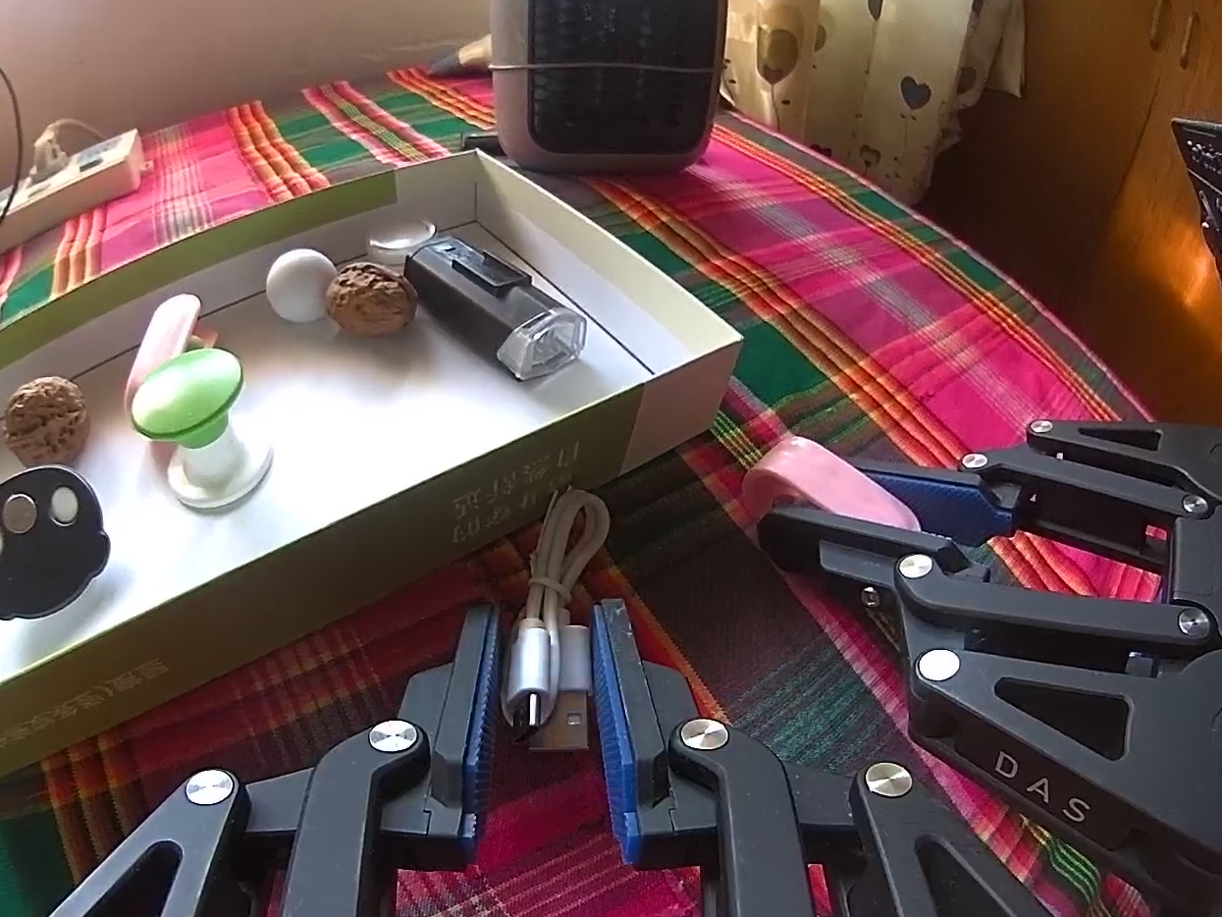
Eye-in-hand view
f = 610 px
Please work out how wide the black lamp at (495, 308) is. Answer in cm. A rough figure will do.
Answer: Around 3 cm, I'd say.
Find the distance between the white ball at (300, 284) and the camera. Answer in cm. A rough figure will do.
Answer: Estimated at 19 cm.
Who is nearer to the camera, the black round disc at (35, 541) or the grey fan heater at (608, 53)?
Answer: That would be the black round disc.
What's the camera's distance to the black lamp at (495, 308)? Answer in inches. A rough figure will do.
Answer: Its depth is about 7 in.
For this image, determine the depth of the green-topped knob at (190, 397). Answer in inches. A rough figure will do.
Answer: Roughly 5 in.
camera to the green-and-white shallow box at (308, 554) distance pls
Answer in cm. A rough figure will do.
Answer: Estimated at 11 cm.
